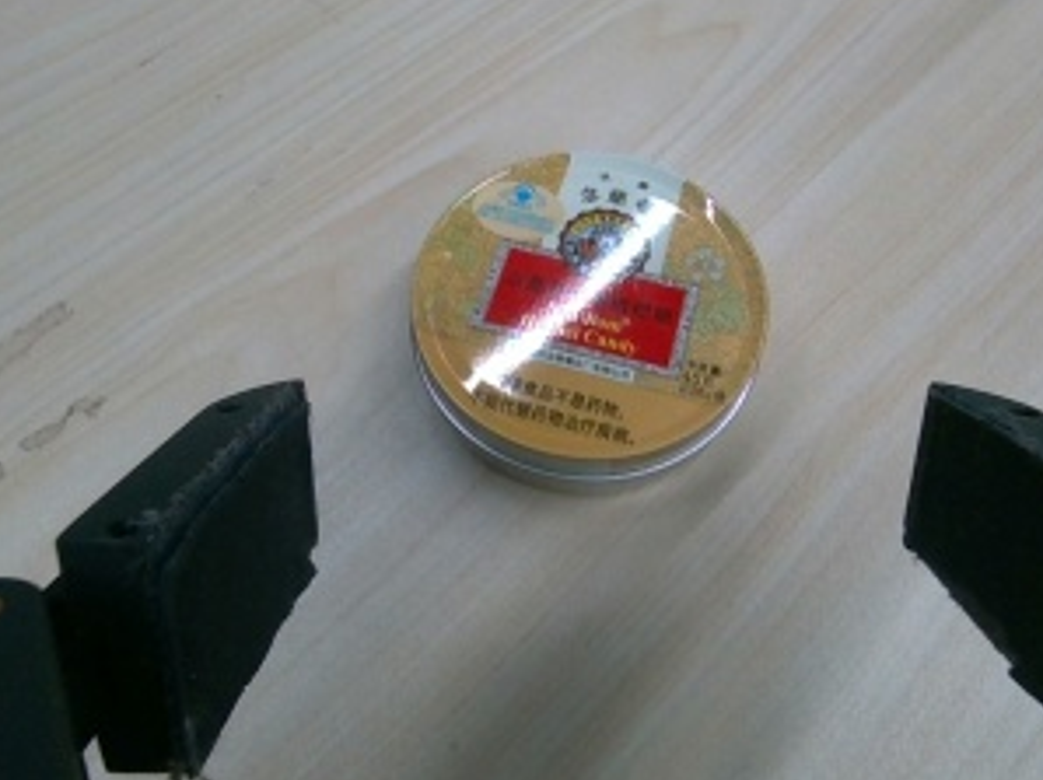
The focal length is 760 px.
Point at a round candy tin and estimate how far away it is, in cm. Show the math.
Location: (589, 288)
Opposite edges: (414, 318), (764, 318)
Size in the image = 764 - 414 = 350 px
Physical size ≈ 6.7 cm
Depth = focal length × physical size / size in the image = 760 × 6.7 / 350 = 14.5 cm
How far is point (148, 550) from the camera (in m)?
0.063
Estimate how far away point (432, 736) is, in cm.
13.6
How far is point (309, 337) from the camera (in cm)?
17.1
